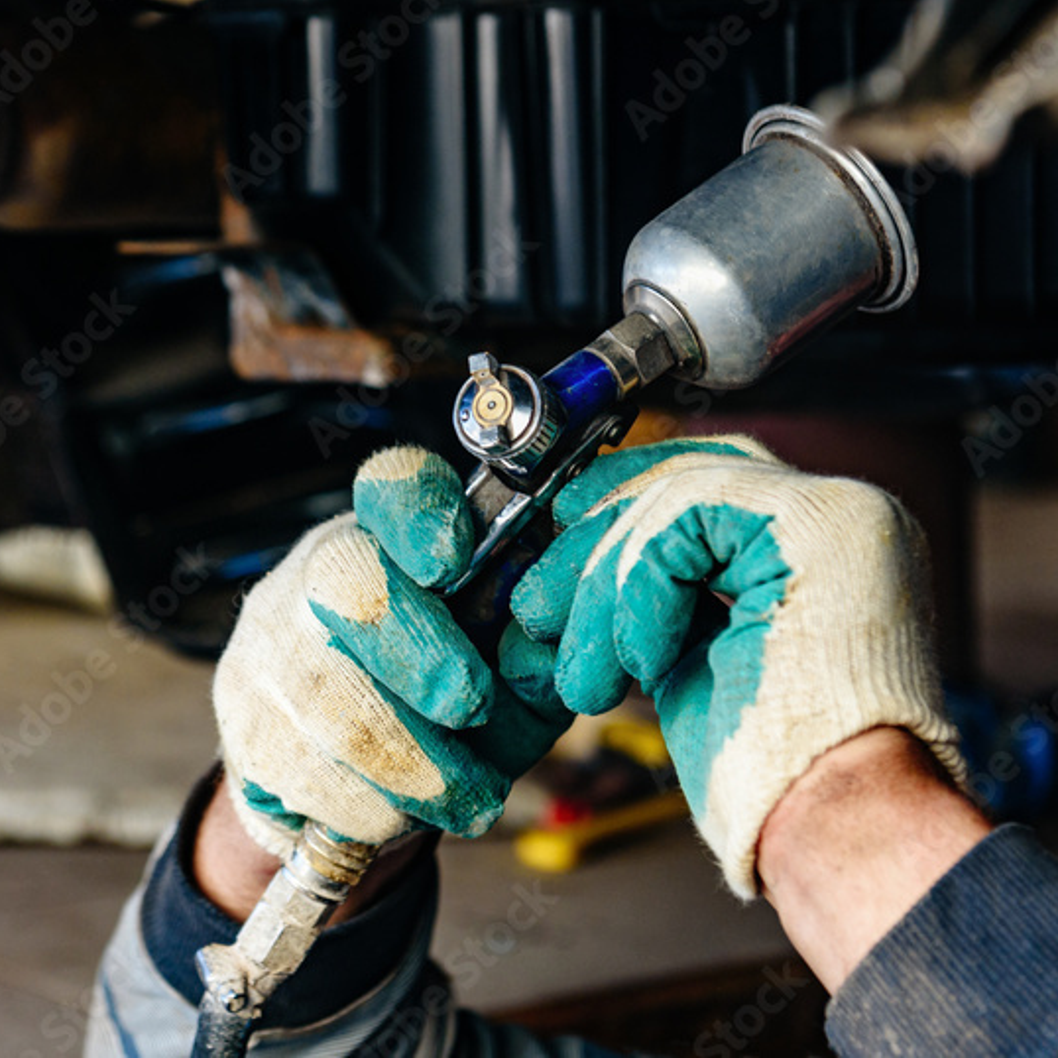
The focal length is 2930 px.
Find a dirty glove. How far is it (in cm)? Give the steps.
Position in the image: (773, 630)
Edge pixels: (561, 535), (954, 728)
Apparent size = sqrt((954 - 561)^2 + (728 - 535)^2) = 438 px
Physical size ≈ 14.2 cm
Depth = focal length * physical size / apparent size = 2930 * 14.2 / 438 = 95.0 cm
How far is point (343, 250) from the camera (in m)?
1.337
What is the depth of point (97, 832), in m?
1.756
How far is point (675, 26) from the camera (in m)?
1.269
